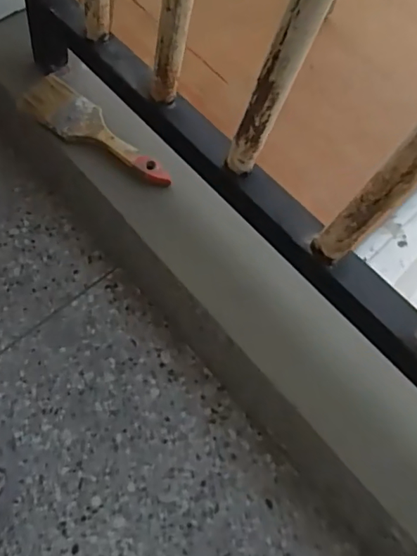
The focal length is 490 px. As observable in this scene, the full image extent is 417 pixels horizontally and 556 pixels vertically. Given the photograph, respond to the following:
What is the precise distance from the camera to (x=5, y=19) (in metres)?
0.609

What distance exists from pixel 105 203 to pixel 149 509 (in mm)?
361

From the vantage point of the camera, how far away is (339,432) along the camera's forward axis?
20.52 inches

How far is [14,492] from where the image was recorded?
53.8 centimetres

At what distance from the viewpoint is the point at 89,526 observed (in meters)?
0.544

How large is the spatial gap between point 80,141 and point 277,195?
252mm

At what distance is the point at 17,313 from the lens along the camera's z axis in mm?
600

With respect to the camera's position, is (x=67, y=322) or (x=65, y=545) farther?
(x=67, y=322)

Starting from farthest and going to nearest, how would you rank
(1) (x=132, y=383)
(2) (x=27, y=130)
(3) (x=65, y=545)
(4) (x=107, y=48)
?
1. (2) (x=27, y=130)
2. (1) (x=132, y=383)
3. (3) (x=65, y=545)
4. (4) (x=107, y=48)

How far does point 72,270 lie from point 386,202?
1.369ft

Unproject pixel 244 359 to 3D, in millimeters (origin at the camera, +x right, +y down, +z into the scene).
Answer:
(31, 73, 526)

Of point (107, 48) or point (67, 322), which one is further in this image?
point (67, 322)

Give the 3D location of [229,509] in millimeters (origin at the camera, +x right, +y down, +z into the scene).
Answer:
(15, 230, 581)

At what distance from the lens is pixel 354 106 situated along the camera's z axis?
1077mm

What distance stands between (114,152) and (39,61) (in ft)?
0.579

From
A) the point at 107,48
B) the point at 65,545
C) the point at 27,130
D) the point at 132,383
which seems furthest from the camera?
the point at 27,130

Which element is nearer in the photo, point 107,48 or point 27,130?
point 107,48

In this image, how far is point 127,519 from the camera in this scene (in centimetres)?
55.4

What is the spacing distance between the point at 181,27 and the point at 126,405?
41.4 centimetres

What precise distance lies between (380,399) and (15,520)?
1.243 ft

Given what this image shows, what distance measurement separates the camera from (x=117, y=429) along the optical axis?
58.1cm

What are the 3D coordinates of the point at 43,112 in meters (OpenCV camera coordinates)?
(-0.202, -0.205, 0.556)

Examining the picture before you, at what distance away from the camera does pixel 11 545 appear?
1.714 ft
